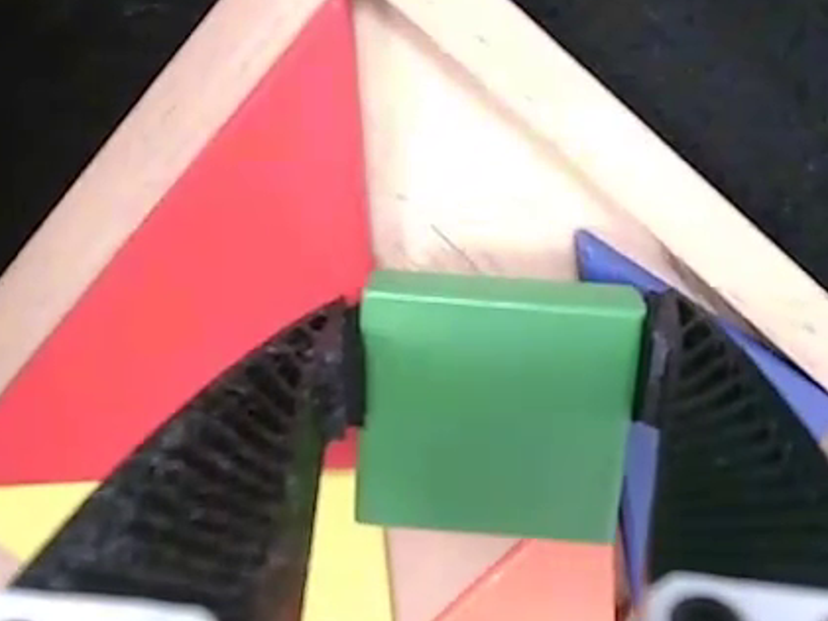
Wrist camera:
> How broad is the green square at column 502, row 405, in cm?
~3.6 cm.
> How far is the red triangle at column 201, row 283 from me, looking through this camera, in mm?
~125 mm.
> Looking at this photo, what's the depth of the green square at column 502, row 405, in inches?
~4.7 in.
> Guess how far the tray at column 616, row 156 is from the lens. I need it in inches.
~4.9 in.
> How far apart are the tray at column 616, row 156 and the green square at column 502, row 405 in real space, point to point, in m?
~0.038 m.
